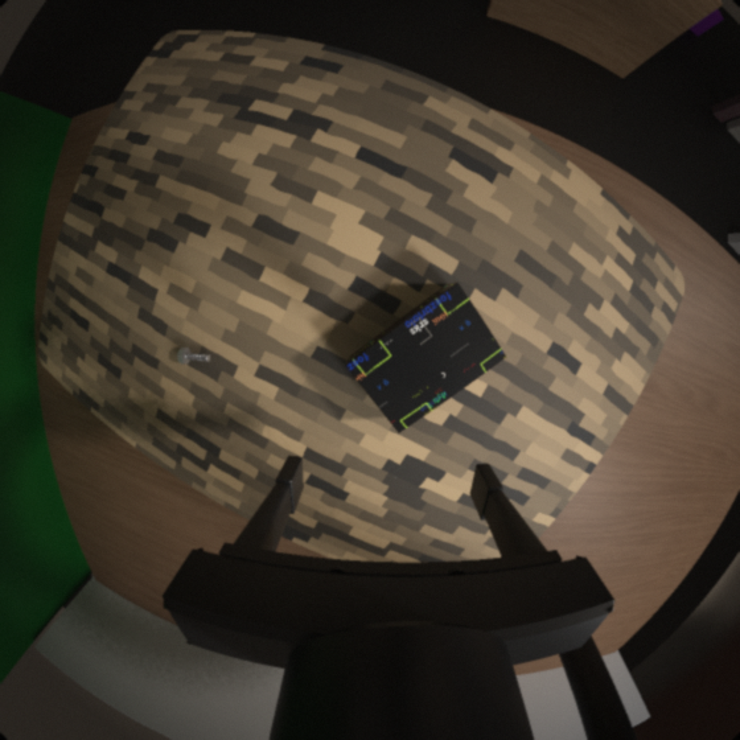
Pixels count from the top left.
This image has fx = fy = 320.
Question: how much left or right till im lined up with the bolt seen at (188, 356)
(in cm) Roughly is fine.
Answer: 16 centimetres to the left

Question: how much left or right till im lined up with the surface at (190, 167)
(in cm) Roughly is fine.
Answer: 17 centimetres to the left

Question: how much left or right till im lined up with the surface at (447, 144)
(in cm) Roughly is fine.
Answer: 5 centimetres to the right

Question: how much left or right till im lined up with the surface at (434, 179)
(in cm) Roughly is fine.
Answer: 4 centimetres to the right

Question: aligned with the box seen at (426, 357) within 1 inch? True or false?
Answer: false

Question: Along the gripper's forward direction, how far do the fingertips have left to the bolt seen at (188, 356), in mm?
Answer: about 103 millimetres

